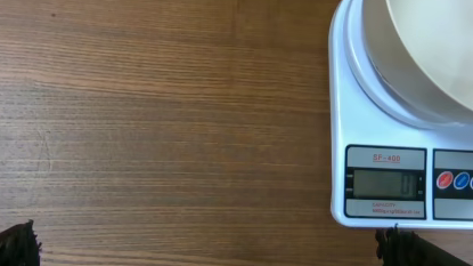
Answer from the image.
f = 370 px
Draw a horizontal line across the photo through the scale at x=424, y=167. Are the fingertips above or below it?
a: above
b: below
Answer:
b: below
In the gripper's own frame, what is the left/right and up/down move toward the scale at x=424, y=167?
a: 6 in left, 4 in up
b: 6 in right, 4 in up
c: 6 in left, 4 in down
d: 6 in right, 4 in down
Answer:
d: 6 in right, 4 in down
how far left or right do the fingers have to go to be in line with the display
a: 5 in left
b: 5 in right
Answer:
b: 5 in right
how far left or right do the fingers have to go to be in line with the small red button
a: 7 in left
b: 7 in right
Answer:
b: 7 in right
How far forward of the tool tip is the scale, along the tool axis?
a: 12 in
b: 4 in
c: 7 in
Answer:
c: 7 in
